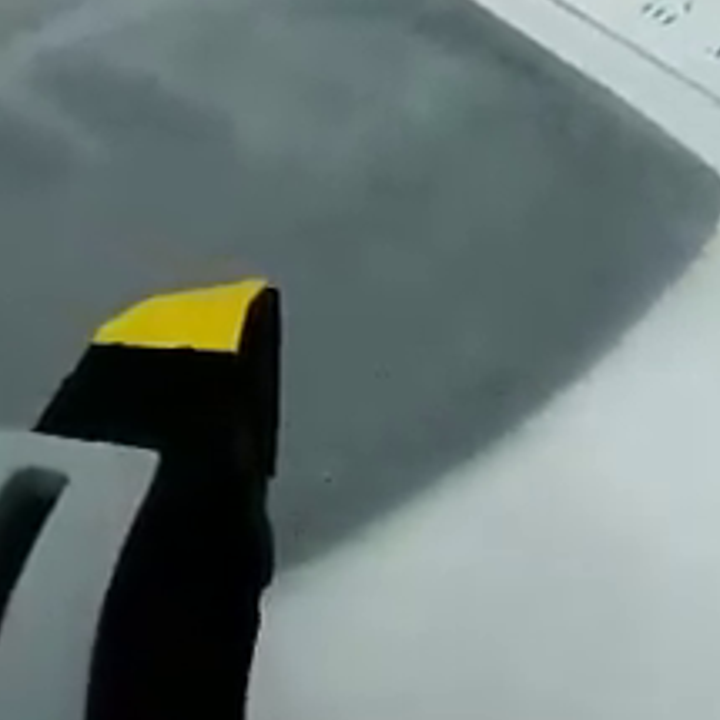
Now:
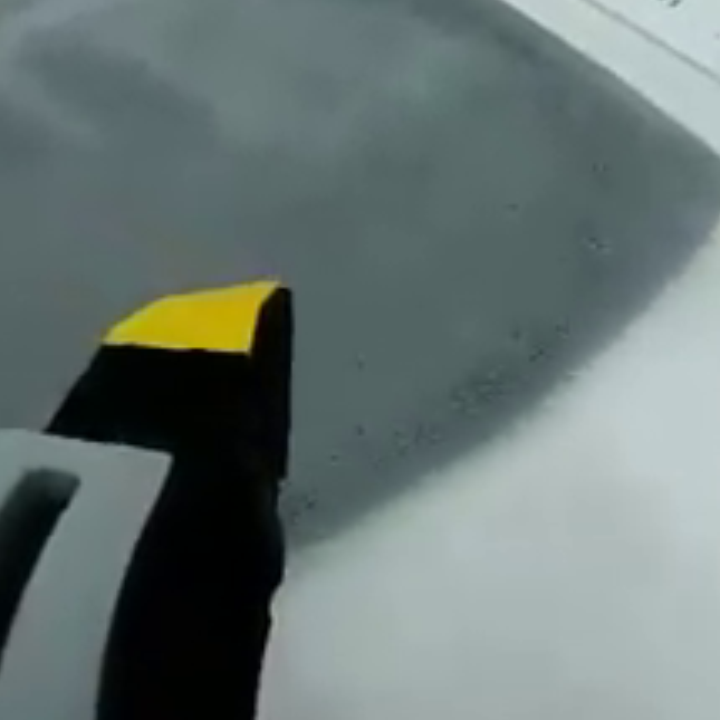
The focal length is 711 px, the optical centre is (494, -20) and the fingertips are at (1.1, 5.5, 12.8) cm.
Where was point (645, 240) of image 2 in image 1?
[641, 253]
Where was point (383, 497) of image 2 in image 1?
[393, 503]
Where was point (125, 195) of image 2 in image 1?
[145, 212]
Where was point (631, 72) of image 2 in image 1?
[628, 89]
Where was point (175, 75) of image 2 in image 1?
[188, 92]
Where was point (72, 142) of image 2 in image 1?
[86, 158]
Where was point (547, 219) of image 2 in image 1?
[546, 233]
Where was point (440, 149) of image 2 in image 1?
[442, 168]
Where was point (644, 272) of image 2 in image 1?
[640, 284]
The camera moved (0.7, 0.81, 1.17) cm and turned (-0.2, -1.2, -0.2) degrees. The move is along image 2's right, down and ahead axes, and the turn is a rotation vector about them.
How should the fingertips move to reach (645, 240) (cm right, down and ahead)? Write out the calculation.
In image 1: (641, 253)
Lens distortion: too large to triangulate
Depth: about 20.6 cm
Right of the camera: about 4.7 cm
Down from the camera: about 8.0 cm
Offset = (right, down, depth) - fingertips = (4.7, 8.0, 20.6) - (1.1, 5.5, 12.8) = (3.6, 2.5, 7.8) cm
Between the fingers? no
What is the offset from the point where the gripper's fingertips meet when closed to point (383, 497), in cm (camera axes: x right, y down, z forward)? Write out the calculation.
In image 1: (393, 503)
Lens distortion: too large to triangulate
Depth: about 14.4 cm
Right of the camera: about -2.8 cm
Down from the camera: about 13.2 cm
Offset = (right, down, depth) - fingertips = (-2.8, 13.2, 14.4) - (1.1, 5.5, 12.8) = (-3.9, 7.7, 1.6) cm
Between the fingers? no
